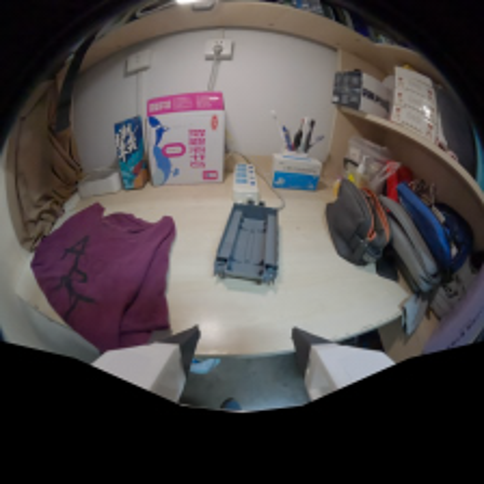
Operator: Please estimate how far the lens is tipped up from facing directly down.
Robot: approximately 48°
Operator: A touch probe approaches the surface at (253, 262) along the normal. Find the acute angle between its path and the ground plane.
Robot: approximately 88°
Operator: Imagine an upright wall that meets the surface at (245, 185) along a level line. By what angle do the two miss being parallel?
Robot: approximately 88°
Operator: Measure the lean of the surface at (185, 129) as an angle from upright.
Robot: approximately 1°
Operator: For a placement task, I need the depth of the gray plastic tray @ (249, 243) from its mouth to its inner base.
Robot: approximately 27 mm
